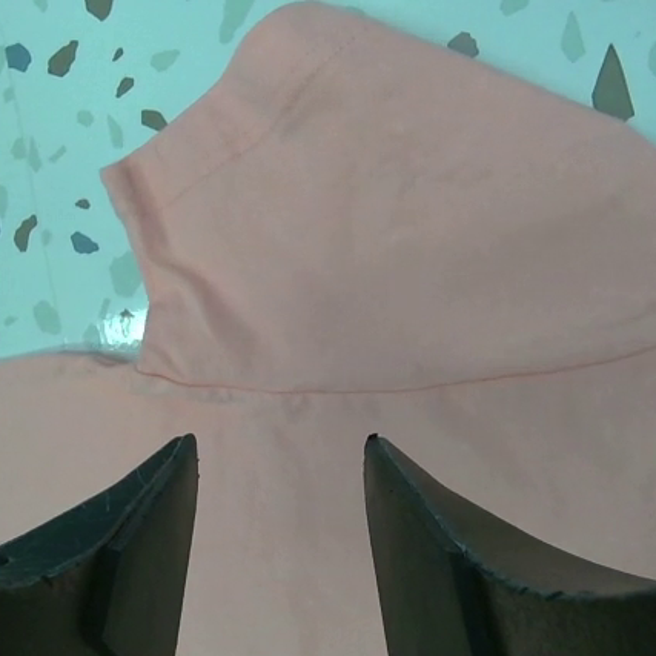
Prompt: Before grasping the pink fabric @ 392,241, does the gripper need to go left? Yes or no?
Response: no

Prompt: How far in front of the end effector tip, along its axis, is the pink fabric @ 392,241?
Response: 107 mm

